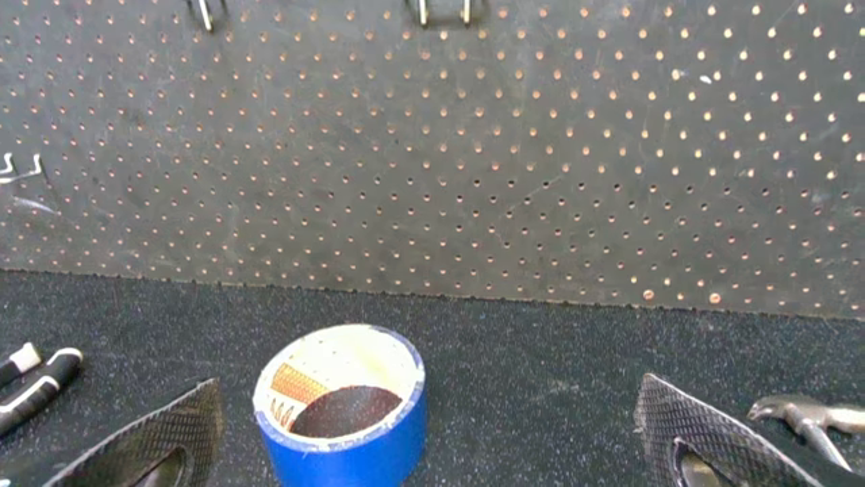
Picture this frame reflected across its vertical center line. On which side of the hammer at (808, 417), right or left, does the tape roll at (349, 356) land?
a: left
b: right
b
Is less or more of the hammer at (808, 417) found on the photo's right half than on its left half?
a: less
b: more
b
